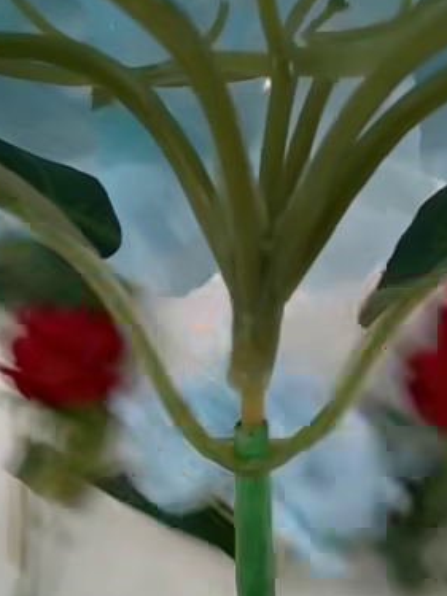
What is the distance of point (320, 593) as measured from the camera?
31.3cm

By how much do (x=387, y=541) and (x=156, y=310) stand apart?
0.182 m

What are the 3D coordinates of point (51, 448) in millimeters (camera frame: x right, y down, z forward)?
(-114, 101, 417)

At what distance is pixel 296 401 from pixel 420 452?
0.221ft

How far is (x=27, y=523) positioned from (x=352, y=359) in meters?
0.248

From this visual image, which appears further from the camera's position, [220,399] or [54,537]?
[54,537]

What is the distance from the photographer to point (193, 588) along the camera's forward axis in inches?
13.69

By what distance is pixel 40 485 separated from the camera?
0.411m

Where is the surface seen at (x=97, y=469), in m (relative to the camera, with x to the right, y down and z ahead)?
(-0.080, 0.109, 0.396)

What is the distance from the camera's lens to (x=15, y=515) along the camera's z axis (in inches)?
16.62

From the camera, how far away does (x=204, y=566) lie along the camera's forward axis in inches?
13.68

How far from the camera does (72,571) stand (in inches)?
15.37

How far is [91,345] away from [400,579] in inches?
8.72

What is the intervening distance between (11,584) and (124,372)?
6.46 inches

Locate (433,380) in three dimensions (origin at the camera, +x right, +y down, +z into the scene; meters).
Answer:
(0.092, 0.037, 0.270)

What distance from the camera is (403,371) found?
31.4 cm

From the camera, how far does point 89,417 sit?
0.404 m

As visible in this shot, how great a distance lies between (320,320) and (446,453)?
9.7 centimetres

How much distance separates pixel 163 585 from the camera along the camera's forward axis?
0.357 m
